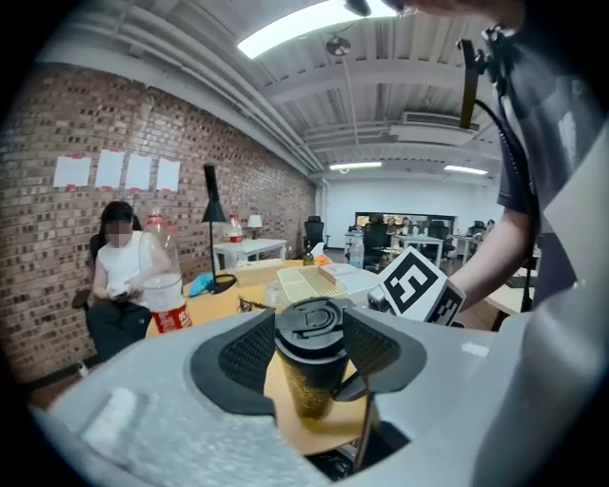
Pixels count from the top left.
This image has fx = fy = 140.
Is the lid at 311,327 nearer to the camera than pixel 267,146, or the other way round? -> The lid at 311,327.
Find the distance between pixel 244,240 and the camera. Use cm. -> Approximately 192.0cm.
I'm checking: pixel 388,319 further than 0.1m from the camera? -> No.
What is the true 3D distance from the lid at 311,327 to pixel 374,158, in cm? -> Approximately 469.7cm.
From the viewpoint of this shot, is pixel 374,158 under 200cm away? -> No.
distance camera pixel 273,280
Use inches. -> Approximately 26.0in.
